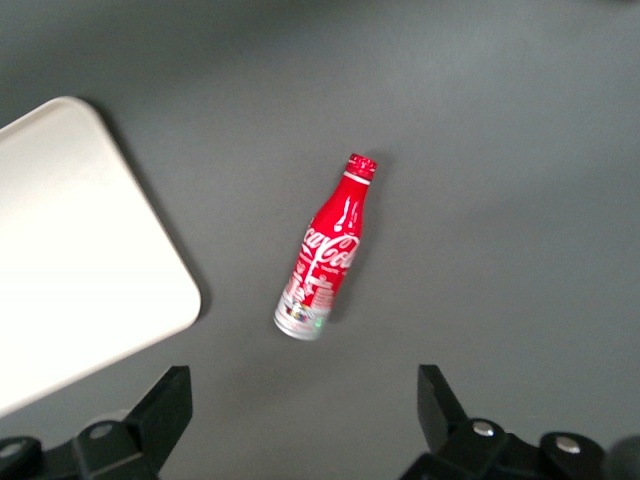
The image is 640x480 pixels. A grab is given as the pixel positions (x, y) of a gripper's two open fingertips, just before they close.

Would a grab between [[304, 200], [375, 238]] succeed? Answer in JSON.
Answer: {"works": true}

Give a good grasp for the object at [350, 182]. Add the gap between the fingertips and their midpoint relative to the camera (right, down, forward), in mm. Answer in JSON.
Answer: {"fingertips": [[294, 233], [361, 260]], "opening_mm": 71, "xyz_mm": [4, 6, 381]}

